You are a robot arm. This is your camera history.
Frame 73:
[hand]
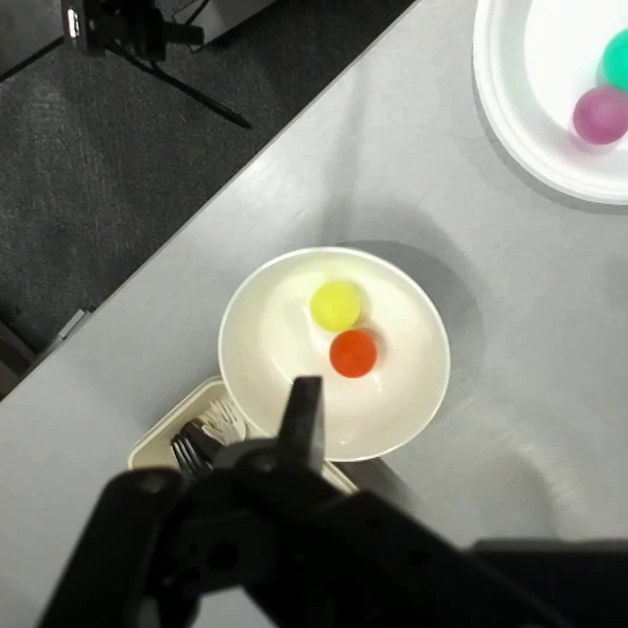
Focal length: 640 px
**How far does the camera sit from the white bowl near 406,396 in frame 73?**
About 51.9 cm.

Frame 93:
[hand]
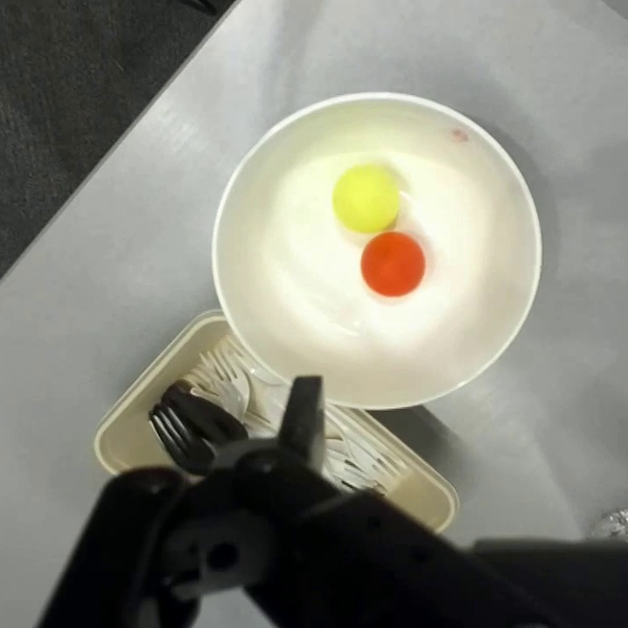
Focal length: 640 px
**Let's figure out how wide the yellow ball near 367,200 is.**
About 3.9 cm.

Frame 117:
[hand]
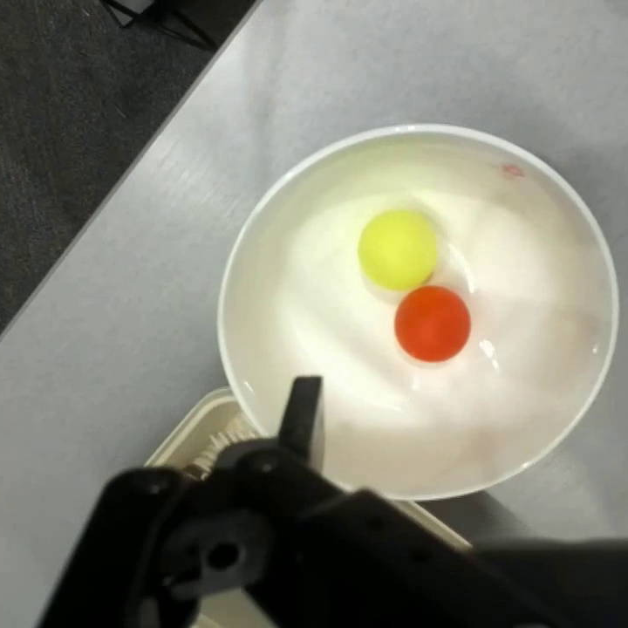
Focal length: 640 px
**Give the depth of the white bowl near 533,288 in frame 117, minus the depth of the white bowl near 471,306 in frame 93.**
-6.6 cm.

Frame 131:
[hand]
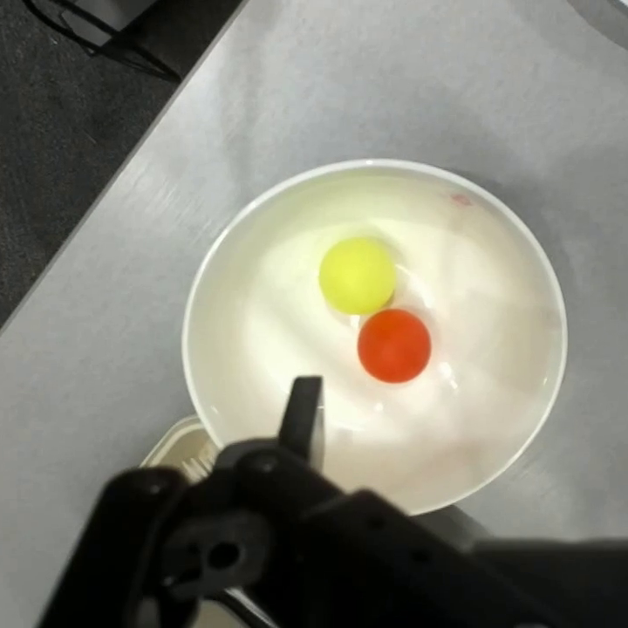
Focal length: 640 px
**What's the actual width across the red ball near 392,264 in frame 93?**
About 3.8 cm.

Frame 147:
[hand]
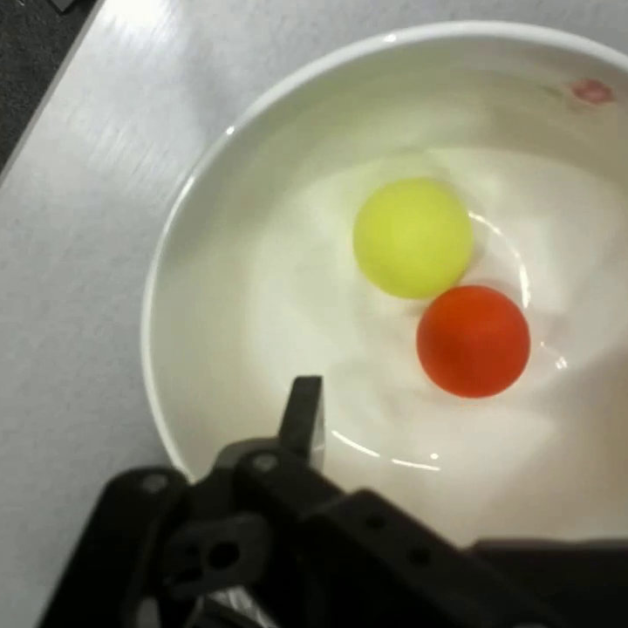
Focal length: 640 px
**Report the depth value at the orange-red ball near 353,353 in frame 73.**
About 51.2 cm.

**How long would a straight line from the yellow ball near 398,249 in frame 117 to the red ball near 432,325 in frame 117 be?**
About 4.2 cm.

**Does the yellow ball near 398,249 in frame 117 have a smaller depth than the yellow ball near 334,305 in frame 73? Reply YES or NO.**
YES.

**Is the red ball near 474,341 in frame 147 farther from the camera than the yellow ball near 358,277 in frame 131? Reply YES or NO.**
NO.

